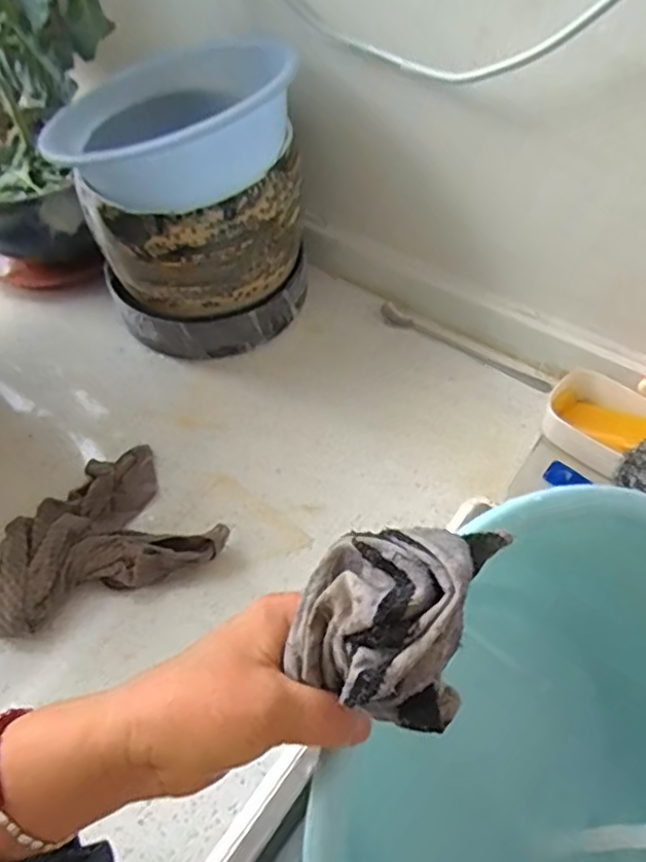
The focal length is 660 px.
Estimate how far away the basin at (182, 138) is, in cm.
61.3
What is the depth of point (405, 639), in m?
0.226
